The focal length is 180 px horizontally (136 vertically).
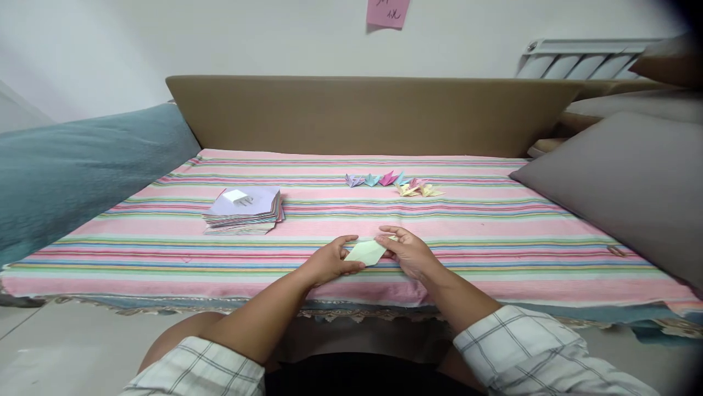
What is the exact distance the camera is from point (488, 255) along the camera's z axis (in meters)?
0.362

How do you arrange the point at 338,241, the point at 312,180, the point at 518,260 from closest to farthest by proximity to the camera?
1. the point at 338,241
2. the point at 518,260
3. the point at 312,180

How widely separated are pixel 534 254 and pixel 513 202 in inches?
9.24

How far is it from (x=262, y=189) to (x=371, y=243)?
324 millimetres

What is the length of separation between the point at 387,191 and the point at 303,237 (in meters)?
0.312

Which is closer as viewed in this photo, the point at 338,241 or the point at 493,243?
the point at 338,241

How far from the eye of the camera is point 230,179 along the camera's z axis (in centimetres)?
60.5

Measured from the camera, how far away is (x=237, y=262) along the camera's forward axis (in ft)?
1.139

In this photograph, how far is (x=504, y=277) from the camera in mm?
329

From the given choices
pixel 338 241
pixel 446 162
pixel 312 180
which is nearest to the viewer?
pixel 338 241

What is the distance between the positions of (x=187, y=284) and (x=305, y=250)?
0.748ft

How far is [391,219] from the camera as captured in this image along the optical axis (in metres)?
0.447

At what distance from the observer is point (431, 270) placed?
261 mm

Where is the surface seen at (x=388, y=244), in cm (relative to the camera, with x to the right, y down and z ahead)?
(7.5, 10.3, 30.0)

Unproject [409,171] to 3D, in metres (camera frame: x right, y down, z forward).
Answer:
(0.240, -0.134, 0.650)

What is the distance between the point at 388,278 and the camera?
0.330 m

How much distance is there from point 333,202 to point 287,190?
0.158 metres

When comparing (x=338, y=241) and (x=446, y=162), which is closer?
(x=338, y=241)

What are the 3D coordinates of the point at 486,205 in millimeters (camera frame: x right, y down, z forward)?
(410, 24, 506)

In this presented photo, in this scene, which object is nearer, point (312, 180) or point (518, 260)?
point (518, 260)

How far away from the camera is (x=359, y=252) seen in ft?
1.047

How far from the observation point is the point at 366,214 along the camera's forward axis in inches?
17.97

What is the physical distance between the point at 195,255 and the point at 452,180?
764 millimetres
